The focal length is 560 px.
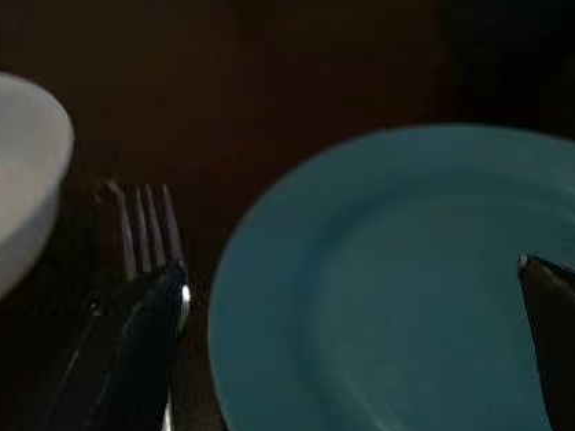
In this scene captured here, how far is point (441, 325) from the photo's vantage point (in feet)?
0.652

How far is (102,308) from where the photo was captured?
8.6 centimetres

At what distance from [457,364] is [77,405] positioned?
0.484 feet

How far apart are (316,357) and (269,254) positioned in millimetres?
44

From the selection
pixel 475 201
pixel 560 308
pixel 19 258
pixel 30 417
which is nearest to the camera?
pixel 30 417

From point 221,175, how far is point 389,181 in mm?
80

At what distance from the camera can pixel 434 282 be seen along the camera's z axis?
21.3 cm

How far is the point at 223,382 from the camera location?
17.0 centimetres

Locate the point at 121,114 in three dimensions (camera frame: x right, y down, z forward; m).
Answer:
(-0.094, -0.058, 0.318)

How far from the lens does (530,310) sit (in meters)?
0.100

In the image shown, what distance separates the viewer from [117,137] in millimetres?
299

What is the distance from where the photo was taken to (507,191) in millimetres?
246

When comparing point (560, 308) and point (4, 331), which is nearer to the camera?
point (560, 308)

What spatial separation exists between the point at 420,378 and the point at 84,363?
0.135m

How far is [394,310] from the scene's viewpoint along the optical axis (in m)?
0.204

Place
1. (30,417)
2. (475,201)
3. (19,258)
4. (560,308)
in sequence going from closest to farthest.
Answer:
(30,417)
(560,308)
(19,258)
(475,201)

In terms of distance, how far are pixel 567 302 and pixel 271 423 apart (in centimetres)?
10.3

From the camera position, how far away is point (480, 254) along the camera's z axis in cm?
22.3

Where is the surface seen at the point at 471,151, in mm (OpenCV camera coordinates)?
(86, -30, 256)

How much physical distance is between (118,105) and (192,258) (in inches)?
5.60

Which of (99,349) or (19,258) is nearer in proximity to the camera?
(99,349)

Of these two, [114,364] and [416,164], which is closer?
[114,364]

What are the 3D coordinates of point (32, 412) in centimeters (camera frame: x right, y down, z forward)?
(-3.1, 2.4, 6.9)
